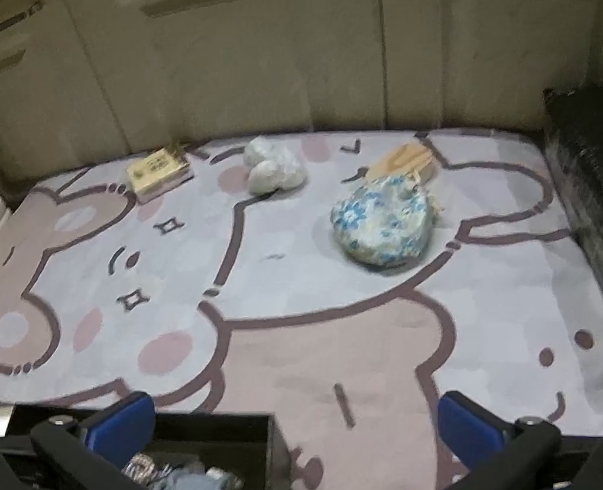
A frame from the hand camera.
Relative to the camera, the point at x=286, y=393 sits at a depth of 309 mm.
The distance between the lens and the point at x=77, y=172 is 581 mm.
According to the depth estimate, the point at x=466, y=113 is 495 mm from the camera.
